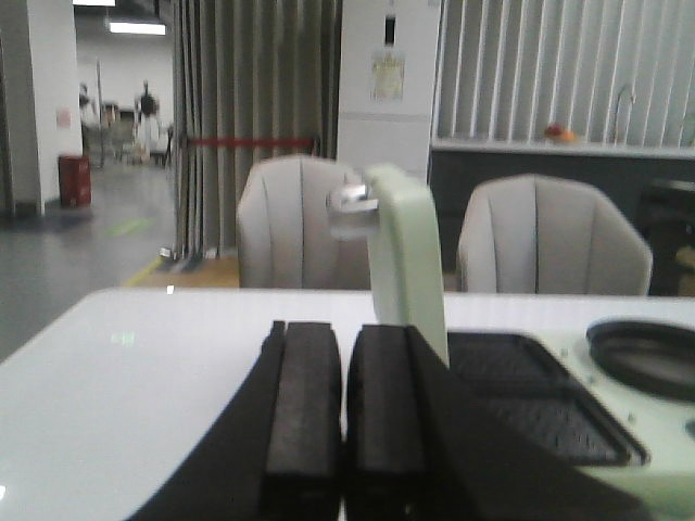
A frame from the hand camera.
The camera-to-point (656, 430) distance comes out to 42.0cm.
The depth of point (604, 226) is 136.0cm.
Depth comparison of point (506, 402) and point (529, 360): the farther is point (529, 360).
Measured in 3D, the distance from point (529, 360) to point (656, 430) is 14.2cm.
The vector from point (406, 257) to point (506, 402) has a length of 20.5cm.
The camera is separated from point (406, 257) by 34.1cm.
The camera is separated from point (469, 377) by 50.1cm.
